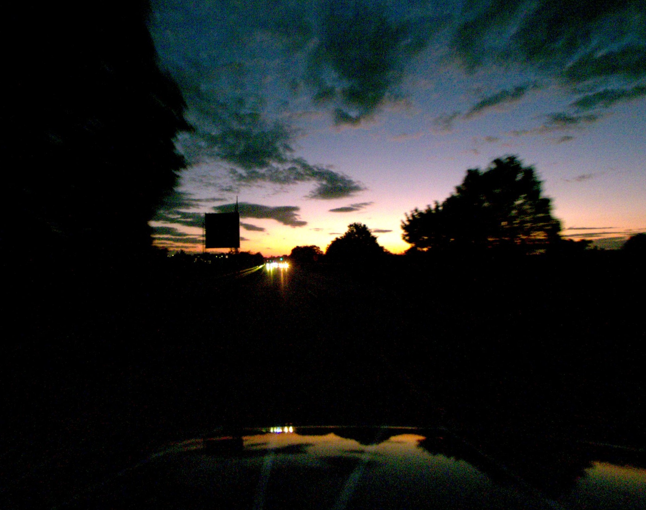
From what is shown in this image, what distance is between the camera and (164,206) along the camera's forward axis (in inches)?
487

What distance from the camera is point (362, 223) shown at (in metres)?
81.7

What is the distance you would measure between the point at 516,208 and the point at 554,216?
4532 millimetres

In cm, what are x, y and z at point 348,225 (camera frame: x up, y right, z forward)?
(734, 542, 8122)

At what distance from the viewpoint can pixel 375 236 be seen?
3186 inches

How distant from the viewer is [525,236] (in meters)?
31.5

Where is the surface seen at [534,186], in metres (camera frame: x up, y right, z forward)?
(6.01, 18.13, 31.38)

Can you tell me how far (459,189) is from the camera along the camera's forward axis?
34.8m

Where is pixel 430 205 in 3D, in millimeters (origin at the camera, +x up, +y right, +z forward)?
(6185, 12996, 42826)

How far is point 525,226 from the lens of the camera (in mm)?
30547

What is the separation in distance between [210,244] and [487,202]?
2727cm

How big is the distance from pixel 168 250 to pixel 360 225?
223ft

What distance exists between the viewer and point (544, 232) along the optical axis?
33157mm

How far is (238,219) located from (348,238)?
5058 cm

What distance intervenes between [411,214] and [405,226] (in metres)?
2.10

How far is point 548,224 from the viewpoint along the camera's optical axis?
3363 cm

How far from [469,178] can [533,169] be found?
5.00m

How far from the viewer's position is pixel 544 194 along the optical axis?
3168cm
